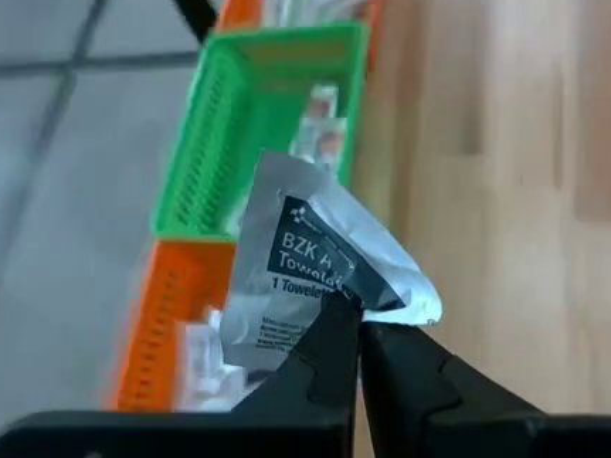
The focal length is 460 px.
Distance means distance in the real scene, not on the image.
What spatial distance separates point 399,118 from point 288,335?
0.237m

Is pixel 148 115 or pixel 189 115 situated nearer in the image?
pixel 189 115

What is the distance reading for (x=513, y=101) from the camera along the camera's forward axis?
293mm

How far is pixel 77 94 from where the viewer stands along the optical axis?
1748 millimetres

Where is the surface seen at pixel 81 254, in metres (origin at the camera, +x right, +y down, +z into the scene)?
(-0.702, 0.081, 1.465)

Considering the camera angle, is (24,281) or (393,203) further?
(24,281)

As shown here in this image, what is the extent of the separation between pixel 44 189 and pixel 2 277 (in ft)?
1.059

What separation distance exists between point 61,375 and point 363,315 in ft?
4.867

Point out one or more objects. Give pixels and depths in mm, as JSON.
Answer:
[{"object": "white towelette packet", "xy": [315, 271], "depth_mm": 106}]

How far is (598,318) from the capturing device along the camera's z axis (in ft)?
0.767

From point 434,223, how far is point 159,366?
0.606 ft

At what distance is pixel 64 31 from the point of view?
75.43 inches

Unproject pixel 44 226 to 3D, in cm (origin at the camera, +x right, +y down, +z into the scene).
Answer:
(-86.8, -0.9, 155.9)

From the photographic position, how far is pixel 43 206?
1.597 metres

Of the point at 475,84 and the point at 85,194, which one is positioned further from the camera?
the point at 85,194

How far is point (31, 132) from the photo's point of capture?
5.756 feet

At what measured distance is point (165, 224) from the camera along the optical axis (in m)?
0.279

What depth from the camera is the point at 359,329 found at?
0.285ft
